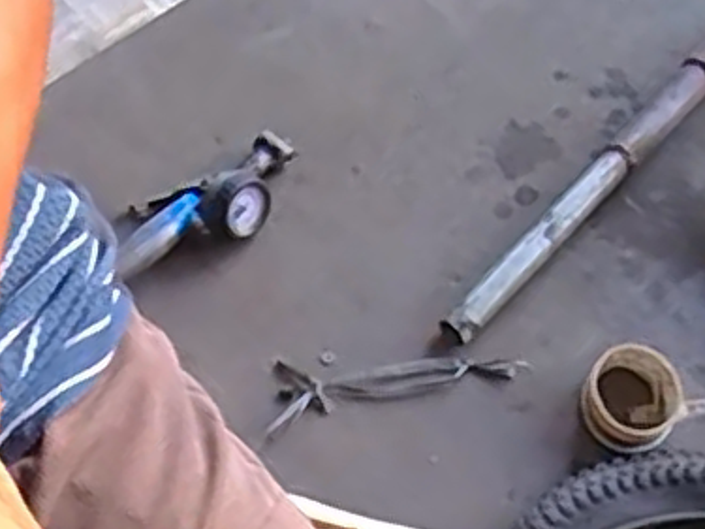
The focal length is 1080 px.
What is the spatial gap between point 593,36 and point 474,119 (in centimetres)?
19.9

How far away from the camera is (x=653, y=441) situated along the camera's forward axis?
3.165 ft

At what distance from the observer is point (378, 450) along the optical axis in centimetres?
98.6

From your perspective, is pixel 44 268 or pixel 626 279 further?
pixel 626 279

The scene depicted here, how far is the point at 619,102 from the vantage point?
1.188 meters

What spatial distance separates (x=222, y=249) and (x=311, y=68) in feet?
0.875

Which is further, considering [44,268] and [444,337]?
[444,337]

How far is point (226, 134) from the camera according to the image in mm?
1162

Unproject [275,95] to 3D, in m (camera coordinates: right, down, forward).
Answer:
(-0.085, -0.187, 1.199)

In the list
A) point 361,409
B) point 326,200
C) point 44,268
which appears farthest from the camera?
point 326,200

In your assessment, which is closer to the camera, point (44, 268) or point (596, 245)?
point (44, 268)

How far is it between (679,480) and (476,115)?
46.1cm

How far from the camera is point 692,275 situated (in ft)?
3.552

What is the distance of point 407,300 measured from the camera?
42.10 inches

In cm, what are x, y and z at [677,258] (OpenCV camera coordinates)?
(33.3, -0.6, 110.0)

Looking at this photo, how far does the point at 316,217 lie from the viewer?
1.116m

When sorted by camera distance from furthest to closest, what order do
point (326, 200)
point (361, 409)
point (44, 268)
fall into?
point (326, 200), point (361, 409), point (44, 268)

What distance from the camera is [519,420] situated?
100.5cm

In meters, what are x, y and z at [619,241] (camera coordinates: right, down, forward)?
(0.272, -0.023, 1.097)

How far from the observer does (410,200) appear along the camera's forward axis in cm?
114.1

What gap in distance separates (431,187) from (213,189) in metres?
0.235

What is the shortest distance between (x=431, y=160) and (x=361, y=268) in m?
0.159

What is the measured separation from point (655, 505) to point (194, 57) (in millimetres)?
687
